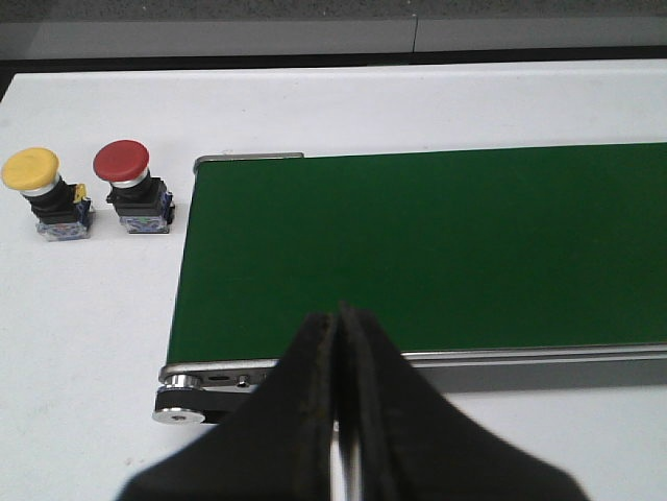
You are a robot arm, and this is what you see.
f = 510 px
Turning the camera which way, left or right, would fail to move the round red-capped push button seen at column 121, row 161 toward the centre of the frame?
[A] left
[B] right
B
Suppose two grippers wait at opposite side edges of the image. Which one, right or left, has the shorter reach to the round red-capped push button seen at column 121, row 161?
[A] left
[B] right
A
